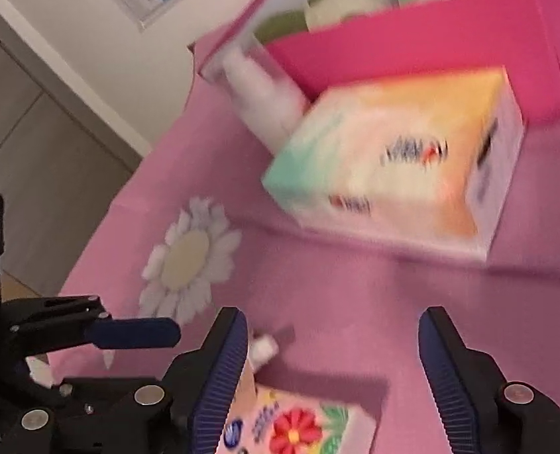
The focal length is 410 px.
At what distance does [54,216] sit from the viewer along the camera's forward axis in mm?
1367

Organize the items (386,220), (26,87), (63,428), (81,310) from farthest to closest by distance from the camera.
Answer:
1. (26,87)
2. (81,310)
3. (386,220)
4. (63,428)

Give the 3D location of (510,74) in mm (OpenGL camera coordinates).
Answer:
(116, 78, -174)

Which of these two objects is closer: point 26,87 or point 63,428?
point 63,428

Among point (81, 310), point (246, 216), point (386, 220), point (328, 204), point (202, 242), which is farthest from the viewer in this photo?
point (202, 242)

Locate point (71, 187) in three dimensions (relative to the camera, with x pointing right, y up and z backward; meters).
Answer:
(-0.791, 0.139, -1.399)

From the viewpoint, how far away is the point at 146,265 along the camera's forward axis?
0.401 metres

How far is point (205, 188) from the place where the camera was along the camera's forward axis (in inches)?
16.04

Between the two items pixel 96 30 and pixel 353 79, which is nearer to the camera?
pixel 353 79

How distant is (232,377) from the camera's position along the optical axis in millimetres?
110

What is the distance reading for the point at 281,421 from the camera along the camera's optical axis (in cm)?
17.0

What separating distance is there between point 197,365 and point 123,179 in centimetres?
155.8

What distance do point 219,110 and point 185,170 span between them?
0.108 m

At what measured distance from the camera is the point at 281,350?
0.754 ft

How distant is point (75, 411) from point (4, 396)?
47 mm

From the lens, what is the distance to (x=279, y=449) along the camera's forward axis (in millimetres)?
161

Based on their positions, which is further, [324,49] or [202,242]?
[202,242]

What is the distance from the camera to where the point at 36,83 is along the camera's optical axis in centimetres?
125.6

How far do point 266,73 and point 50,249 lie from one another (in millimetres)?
1421

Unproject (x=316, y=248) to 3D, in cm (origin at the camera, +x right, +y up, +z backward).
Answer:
(2.3, -1.4, -25.8)

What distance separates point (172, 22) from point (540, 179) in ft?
2.414

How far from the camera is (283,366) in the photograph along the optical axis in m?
0.222

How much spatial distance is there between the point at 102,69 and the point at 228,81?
1.122m
